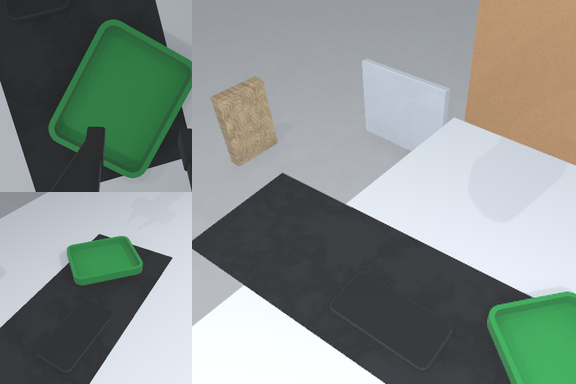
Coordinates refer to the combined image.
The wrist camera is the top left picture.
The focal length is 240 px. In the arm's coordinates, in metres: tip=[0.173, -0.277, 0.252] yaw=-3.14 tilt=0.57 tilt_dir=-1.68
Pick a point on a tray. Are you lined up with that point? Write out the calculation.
Tray: pixel (124, 97)
Spot straight below the gripper: (116, 96)
Gap right in the image ≈ 0.010 m
Gap up in the image ≈ -0.001 m
Image right, in the arm's axes = (cos(yaw), sin(yaw)) = (cos(-3.14), sin(-3.14)) = (-1.000, -0.002)
Image up, in the arm's axes = (-sin(yaw), cos(yaw)) = (0.002, -1.000)
Move = gap right · image right + gap up · image up = 0.010 · (-1.000, -0.002) + (-0.001) · (0.002, -1.000) = (-0.010, 0.001) m
New position = tip + move = (0.173, -0.277) + (-0.010, 0.001) = (0.163, -0.276) m
Distance to move = √((-0.010)² + 0.001²) = 0.010 m
Lined up (within 0.02 m)? 0.010 < 0.02, so yes
